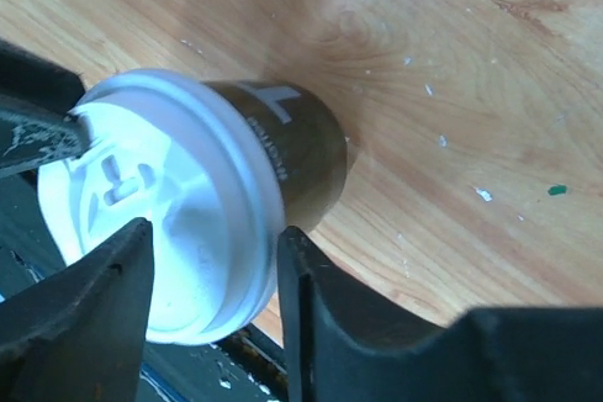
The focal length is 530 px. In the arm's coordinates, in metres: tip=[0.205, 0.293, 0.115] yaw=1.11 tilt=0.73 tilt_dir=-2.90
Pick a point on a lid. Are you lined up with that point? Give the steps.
Lid: at (186, 194)
Spot straight below the gripper: (214, 229)
Gap right in the image ~ -0.005 m
Gap up in the image ~ 0.012 m
Image right, in the arm's axes = (cos(yaw), sin(yaw)) = (cos(1.11), sin(1.11)) = (0.445, 0.896)
Image up, in the arm's axes = (-sin(yaw), cos(yaw)) = (-0.896, 0.445)
Move = gap right * image right + gap up * image up = -0.005 * (0.445, 0.896) + 0.012 * (-0.896, 0.445) = (-0.013, 0.001) m
New position = tip + move = (0.205, 0.293) + (-0.013, 0.001) = (0.192, 0.294) m
Distance to move = sqrt((-0.013)**2 + 0.001**2) = 0.013 m
Lined up (within 0.02 m)? 0.013 < 0.02, so yes
